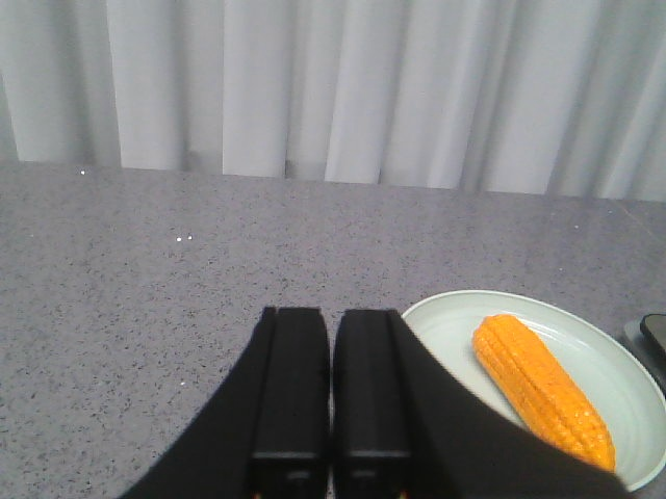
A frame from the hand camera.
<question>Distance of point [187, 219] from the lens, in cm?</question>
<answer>Around 59.2 cm.</answer>
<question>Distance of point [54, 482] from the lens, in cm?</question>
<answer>Around 30.2 cm.</answer>
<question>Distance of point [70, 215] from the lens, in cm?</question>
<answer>Around 58.1 cm.</answer>
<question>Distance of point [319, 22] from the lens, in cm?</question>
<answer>Around 63.4 cm.</answer>
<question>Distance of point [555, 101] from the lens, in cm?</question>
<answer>Around 65.5 cm.</answer>
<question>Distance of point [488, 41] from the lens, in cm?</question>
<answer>Around 64.2 cm.</answer>
